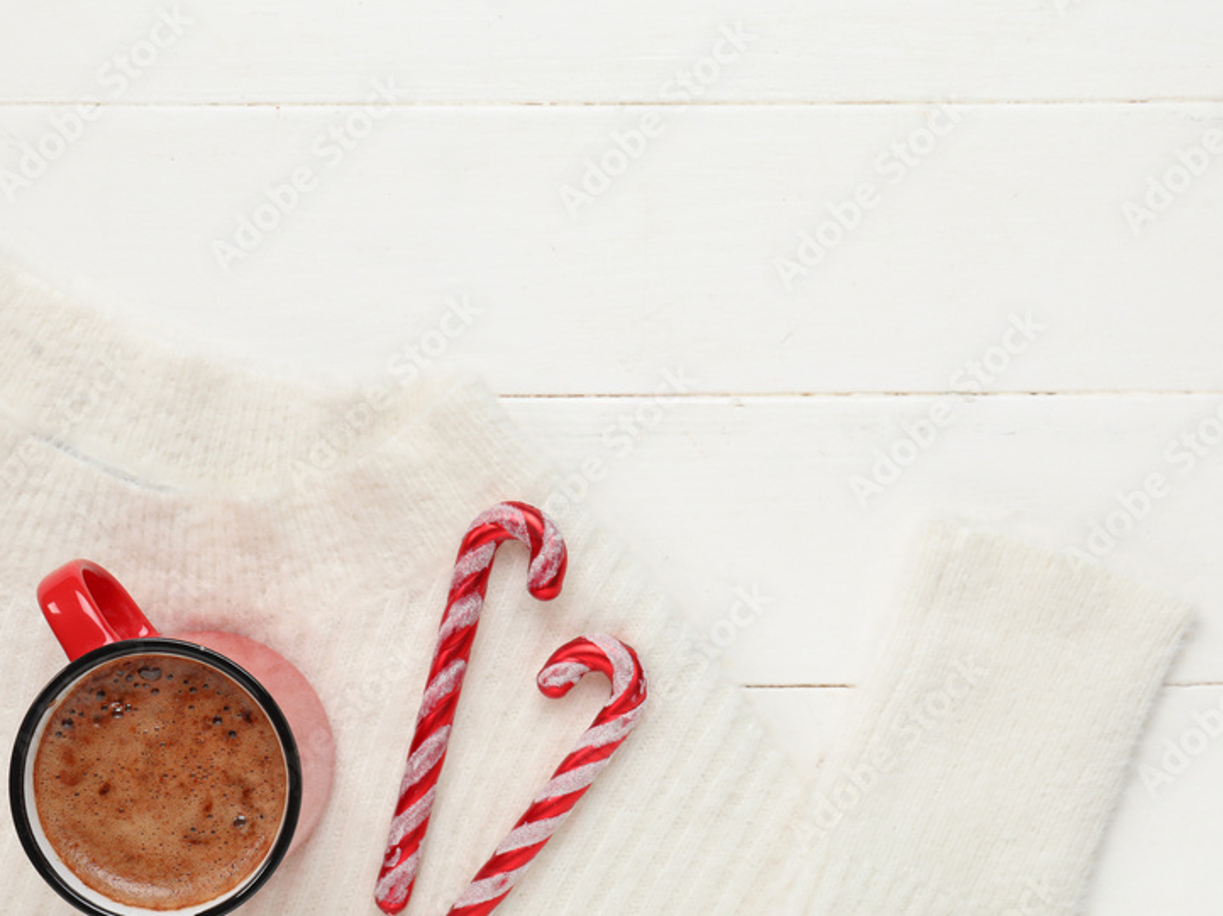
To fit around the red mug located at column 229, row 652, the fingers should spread nine centimetres.
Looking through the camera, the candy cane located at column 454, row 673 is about forty-eight centimetres away.
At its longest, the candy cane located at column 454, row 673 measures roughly fourteen centimetres.
